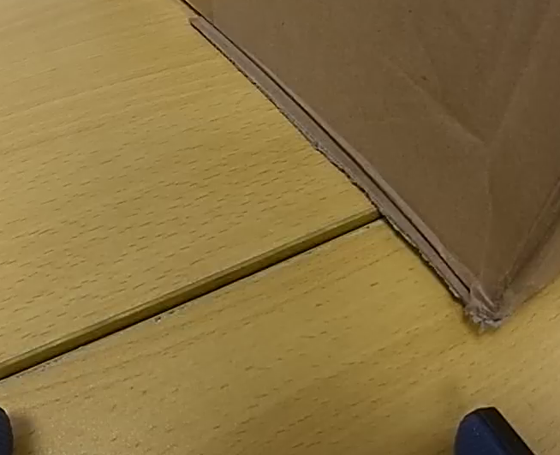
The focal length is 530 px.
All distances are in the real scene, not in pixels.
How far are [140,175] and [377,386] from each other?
0.291ft

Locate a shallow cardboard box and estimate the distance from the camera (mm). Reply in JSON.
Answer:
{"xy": [399, 20], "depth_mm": 109}

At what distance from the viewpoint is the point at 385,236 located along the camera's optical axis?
14.3 centimetres

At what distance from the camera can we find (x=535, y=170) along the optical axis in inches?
3.66

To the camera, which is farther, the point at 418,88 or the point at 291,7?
the point at 291,7

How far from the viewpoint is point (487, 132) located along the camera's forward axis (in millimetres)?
101

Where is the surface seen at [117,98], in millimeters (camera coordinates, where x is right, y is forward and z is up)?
(-56, 173, 45)

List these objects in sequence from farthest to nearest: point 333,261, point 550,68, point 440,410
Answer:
point 333,261, point 440,410, point 550,68

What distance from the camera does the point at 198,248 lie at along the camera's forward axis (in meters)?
0.135

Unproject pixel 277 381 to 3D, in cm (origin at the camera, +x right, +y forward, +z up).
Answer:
(0.0, 11.5, -3.5)

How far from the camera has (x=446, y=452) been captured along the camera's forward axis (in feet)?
0.349

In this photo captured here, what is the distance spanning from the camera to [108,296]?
0.124 m

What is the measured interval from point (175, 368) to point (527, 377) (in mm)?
87

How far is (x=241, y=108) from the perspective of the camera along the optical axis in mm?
173

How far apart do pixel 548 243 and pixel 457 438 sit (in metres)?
0.046

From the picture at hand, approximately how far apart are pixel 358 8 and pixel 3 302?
115 mm

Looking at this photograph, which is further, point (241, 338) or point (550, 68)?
point (241, 338)

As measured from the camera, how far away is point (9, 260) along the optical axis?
0.128m
